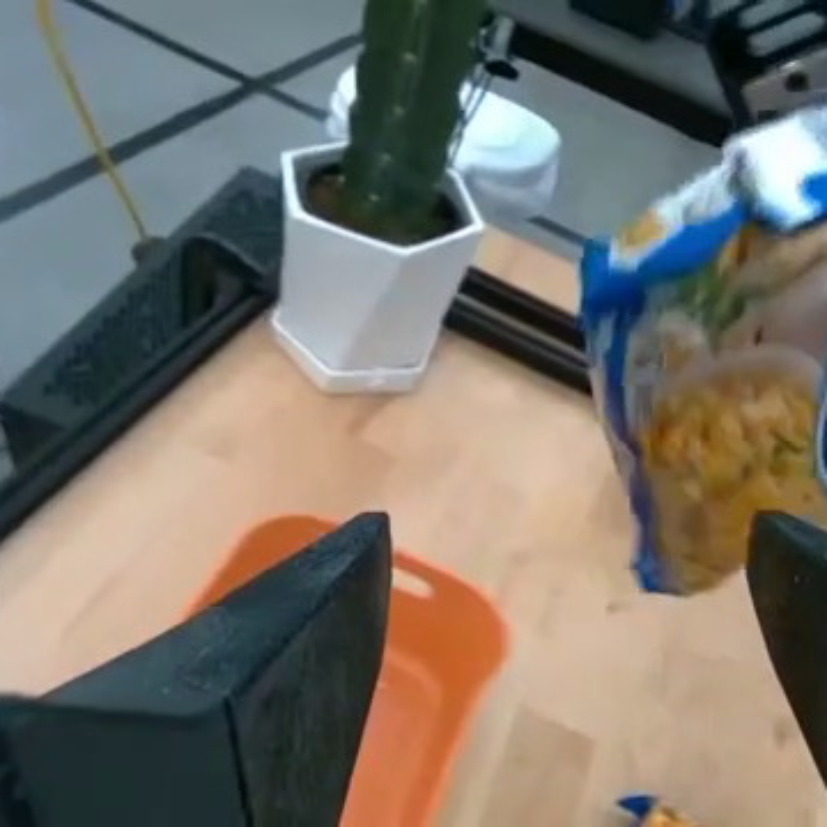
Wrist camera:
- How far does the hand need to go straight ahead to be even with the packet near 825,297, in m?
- 0.037m ahead.
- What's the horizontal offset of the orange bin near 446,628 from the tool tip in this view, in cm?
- Maybe 4.4cm to the left.
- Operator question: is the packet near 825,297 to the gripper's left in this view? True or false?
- False
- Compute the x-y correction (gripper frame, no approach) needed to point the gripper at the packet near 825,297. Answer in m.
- Move 0.047m to the right and 0.031m up.
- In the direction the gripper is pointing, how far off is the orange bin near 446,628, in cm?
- About 24.4cm, forward only.
